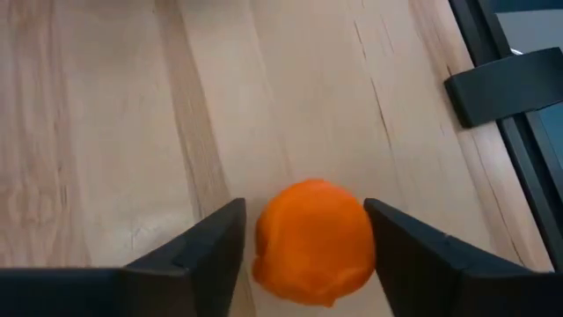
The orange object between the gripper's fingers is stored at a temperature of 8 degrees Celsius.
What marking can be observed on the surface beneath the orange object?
The surface bears streaks of grain, including darker brown bands.

What's the distance from my viewpoint to the black frame rail located at (480, 40)? Use cm.
13.9

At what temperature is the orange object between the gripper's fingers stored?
8 degrees Celsius

distance camera the small orange fruit located at (313, 242)
Use cm.
8.7

What's the range from the camera to the surface at (204, 207)? Use cm.
11.8

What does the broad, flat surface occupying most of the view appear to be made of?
Wood

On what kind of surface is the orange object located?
A light wooden surface

